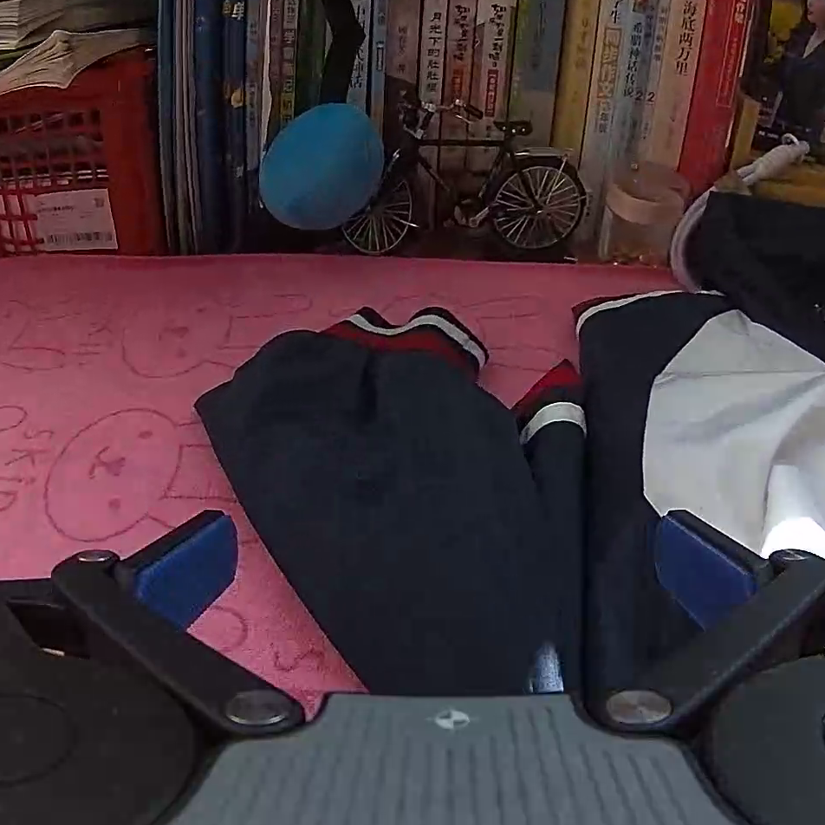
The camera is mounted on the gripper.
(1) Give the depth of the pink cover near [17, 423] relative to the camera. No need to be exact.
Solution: 25 centimetres
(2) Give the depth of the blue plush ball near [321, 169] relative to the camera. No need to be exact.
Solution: 34 centimetres
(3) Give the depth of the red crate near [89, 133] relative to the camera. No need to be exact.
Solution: 33 centimetres
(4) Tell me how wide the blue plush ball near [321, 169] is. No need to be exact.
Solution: 8 centimetres
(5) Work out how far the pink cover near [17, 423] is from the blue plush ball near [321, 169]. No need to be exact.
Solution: 20 centimetres
